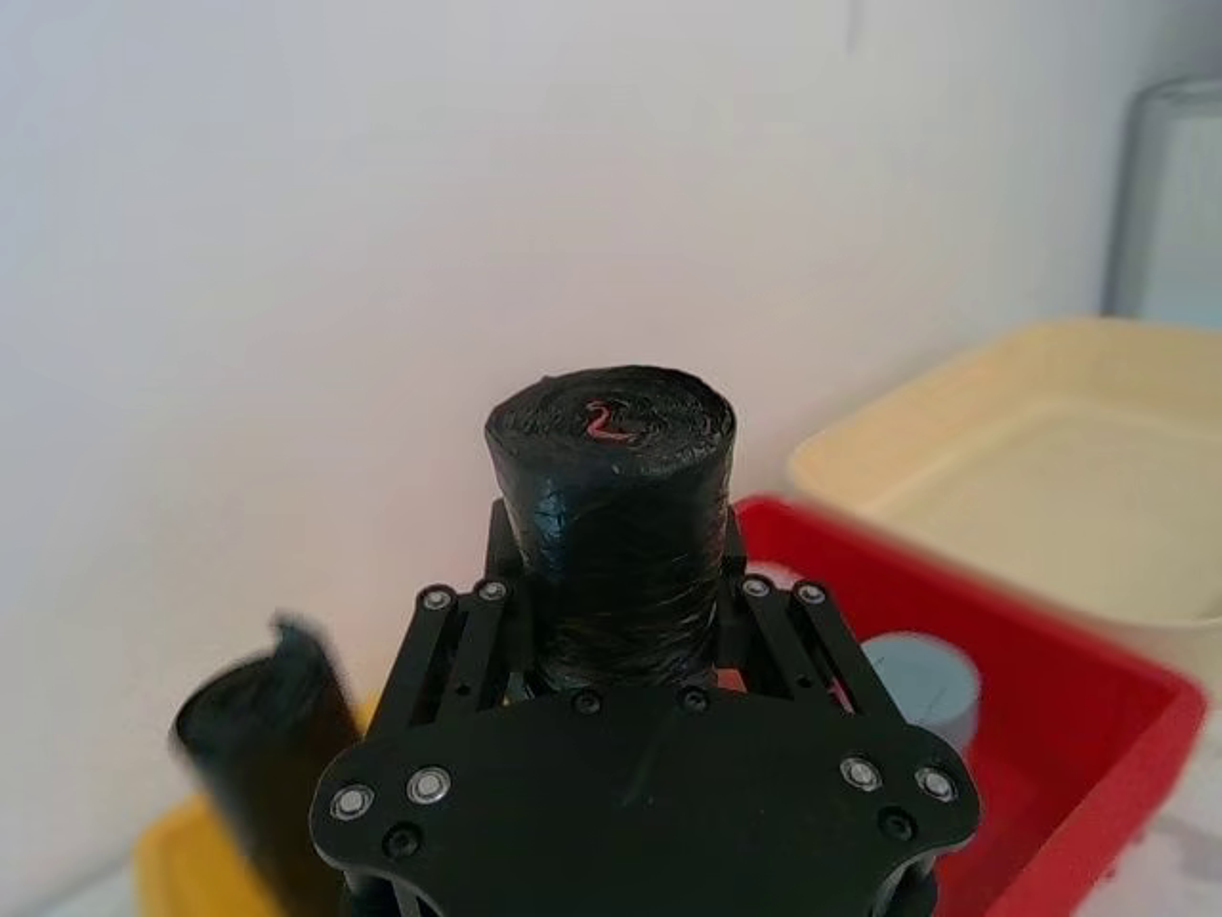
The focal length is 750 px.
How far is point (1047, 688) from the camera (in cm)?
32.1
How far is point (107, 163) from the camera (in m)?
0.277
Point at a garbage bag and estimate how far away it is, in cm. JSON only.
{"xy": [611, 480], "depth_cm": 12.9}
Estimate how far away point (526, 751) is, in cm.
10.6
